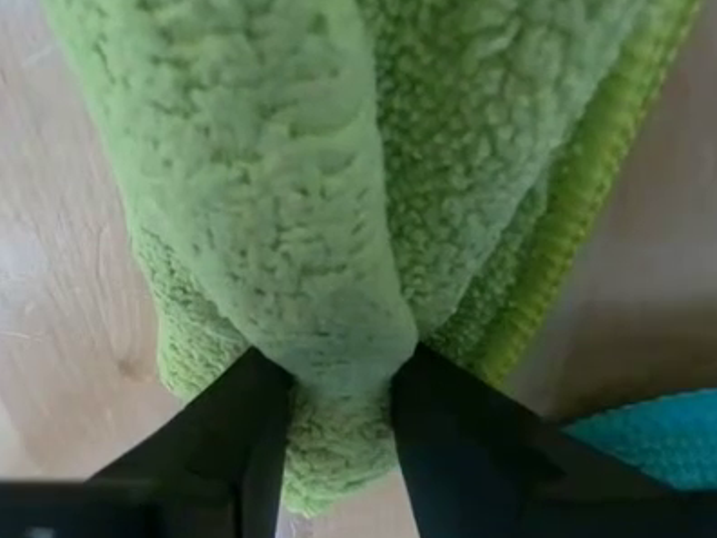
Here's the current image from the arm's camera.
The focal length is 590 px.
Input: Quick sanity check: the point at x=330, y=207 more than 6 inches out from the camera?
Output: no
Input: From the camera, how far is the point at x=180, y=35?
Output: around 2.3 inches
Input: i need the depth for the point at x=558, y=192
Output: around 3.1 inches
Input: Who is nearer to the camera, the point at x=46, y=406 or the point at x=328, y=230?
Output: the point at x=328, y=230
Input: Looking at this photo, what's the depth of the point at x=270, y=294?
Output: around 3.1 inches
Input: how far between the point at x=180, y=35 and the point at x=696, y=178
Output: around 2.5 inches
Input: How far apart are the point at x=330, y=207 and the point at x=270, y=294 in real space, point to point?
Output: around 0.6 inches
